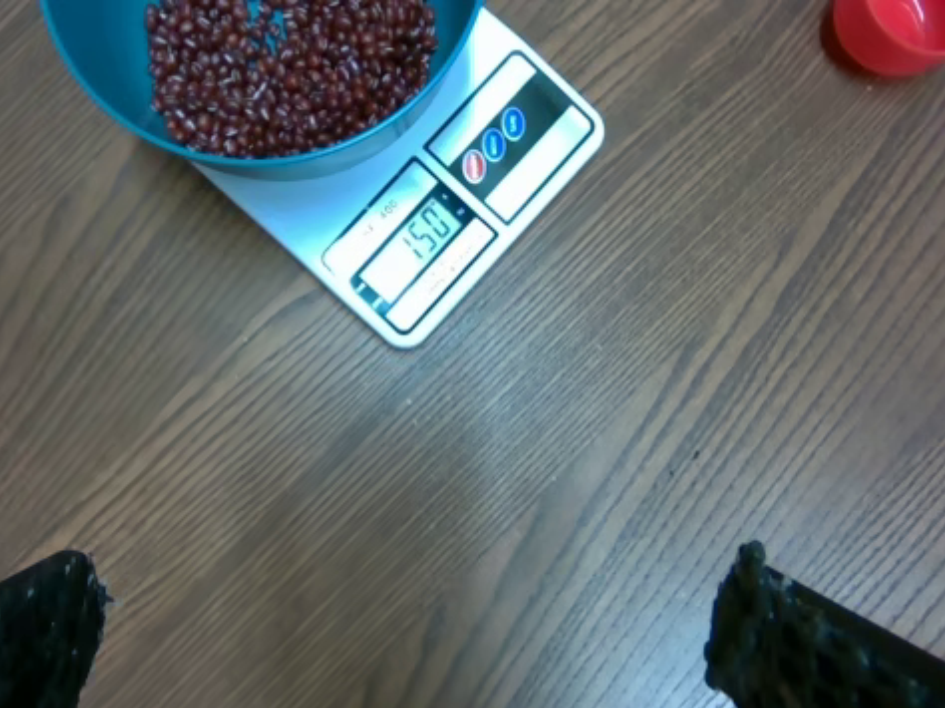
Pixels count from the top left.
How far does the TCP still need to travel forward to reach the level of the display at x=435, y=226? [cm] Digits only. 23.8
